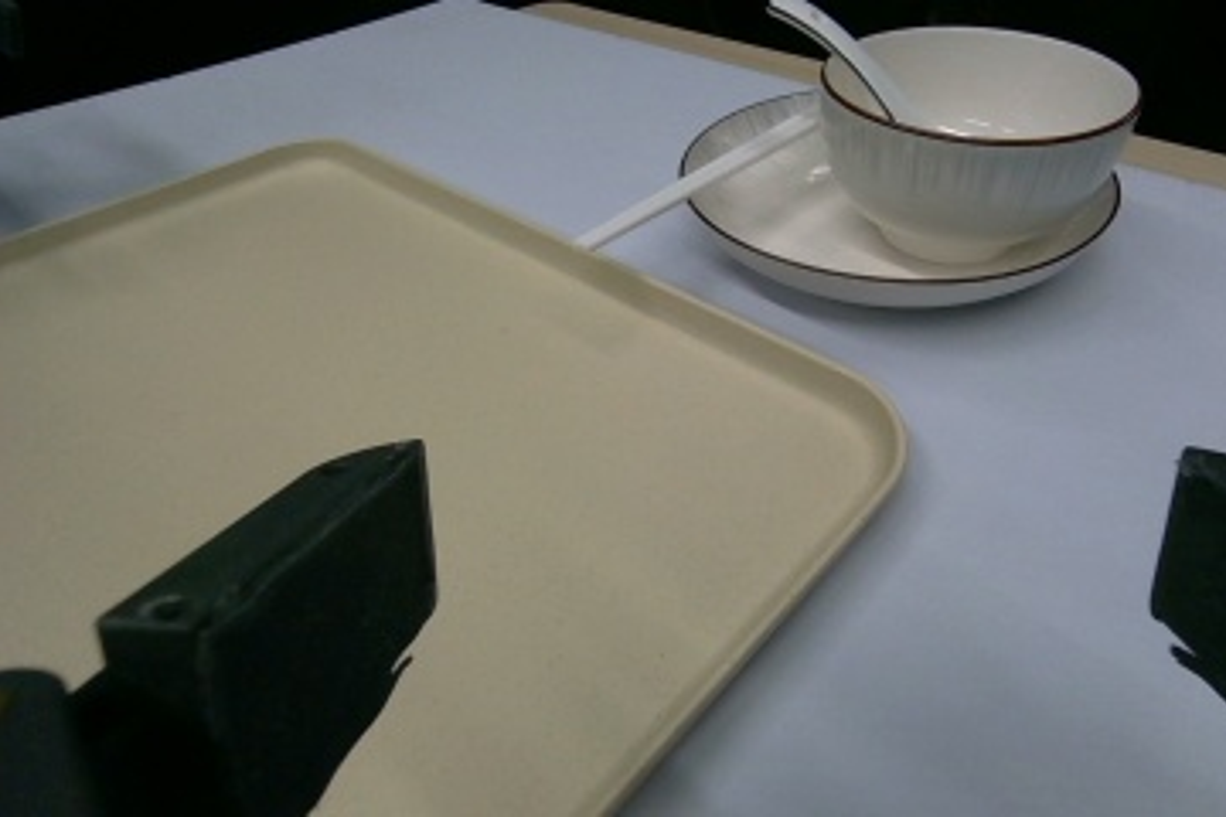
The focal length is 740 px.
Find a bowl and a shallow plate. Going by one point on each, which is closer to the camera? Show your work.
Bowl: pixel (972, 182), depth ≈ 24.3 cm
Shallow plate: pixel (774, 212), depth ≈ 33.4 cm
Depths: 24.3 < 33.4
Answer: bowl
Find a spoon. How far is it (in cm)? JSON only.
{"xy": [836, 45], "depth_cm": 28.7}
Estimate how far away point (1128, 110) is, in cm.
24.5
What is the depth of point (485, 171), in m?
0.39
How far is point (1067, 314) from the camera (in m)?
0.28
